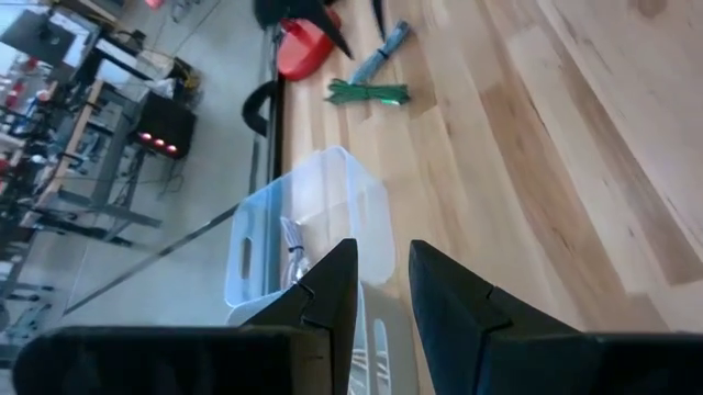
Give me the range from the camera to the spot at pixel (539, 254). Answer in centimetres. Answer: 29.0
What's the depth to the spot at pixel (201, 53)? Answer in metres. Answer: 4.457
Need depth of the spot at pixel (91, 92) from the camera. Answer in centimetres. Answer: 334.4
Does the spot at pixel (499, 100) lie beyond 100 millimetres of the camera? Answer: Yep
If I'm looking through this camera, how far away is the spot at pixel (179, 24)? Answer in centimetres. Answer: 511.9
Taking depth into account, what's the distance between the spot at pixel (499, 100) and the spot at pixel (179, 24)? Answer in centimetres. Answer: 598.3
